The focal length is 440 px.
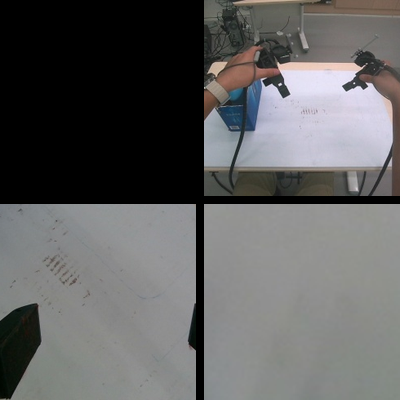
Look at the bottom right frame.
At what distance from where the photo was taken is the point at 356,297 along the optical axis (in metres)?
0.353

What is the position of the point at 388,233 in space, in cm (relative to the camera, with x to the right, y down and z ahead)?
(6.9, -5.5, 34.9)

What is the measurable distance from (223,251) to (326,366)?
122mm

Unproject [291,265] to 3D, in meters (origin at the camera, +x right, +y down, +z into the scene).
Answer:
(-0.008, -0.029, 0.345)

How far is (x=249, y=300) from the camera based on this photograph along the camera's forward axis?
344 millimetres

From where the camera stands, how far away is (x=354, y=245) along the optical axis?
0.349 meters

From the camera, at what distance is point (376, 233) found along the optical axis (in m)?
0.348

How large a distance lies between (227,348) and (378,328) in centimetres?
12.1

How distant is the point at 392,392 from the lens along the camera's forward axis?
0.360m

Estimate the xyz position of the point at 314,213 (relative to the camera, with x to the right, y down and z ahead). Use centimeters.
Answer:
(0.9, -7.1, 34.3)

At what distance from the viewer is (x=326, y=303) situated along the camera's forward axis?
352mm

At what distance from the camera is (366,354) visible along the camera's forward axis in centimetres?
35.7

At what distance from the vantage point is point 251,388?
0.349 metres

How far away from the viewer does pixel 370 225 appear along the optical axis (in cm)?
34.7
